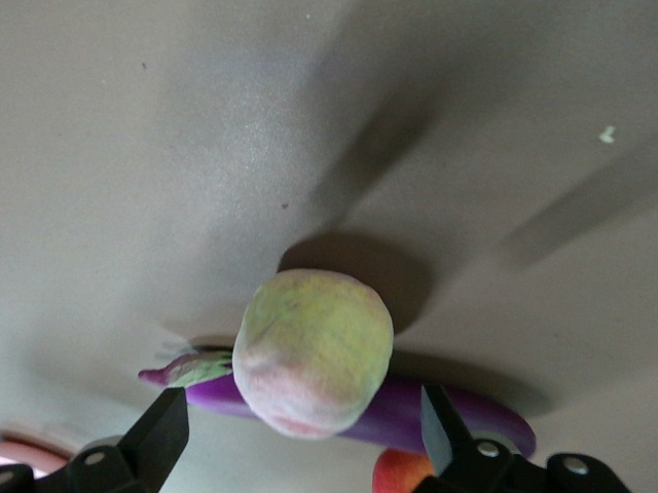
Estimate depth: the red apple at column 401, row 471. In inches, please.
9.9 inches

check: width of the fruit at column 314, row 348 < 5 inches?
yes

Depth to the fruit at column 314, row 348, please. In inches, please.
6.6 inches

